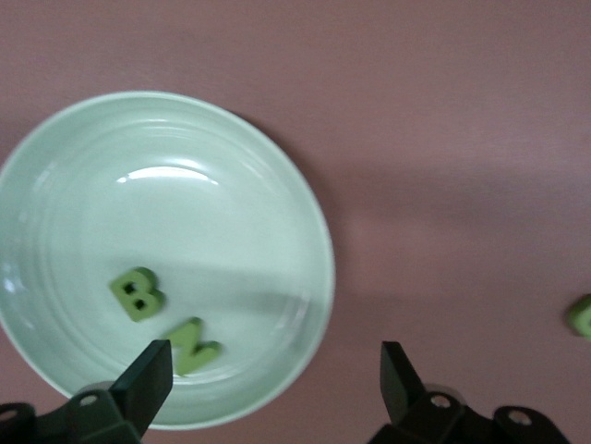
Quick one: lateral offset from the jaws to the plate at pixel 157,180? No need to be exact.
Left: 7 centimetres.
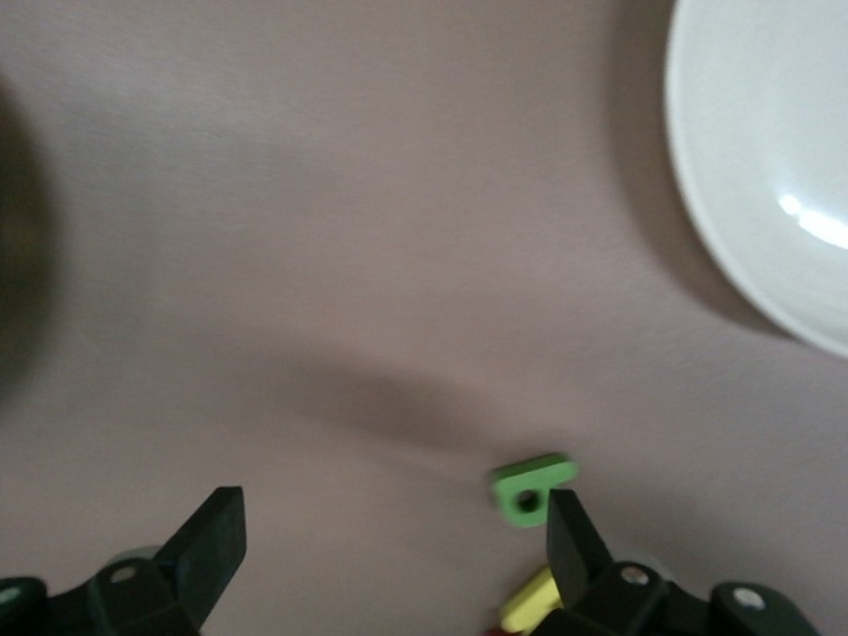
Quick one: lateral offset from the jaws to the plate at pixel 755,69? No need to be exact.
Right: 13 centimetres.
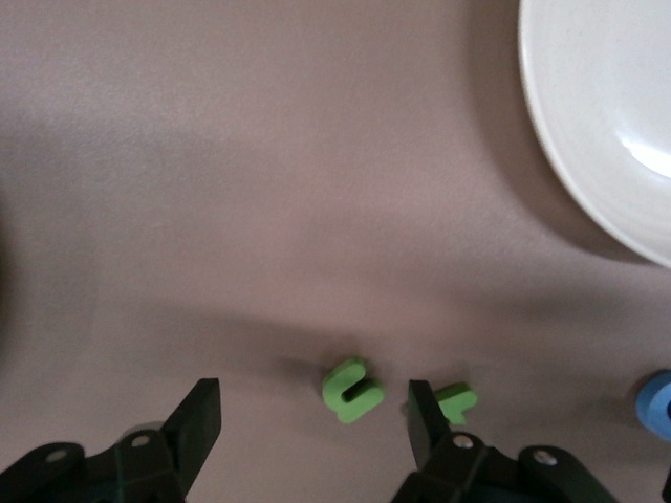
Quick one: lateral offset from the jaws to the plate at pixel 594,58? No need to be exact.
Right: 12 centimetres.
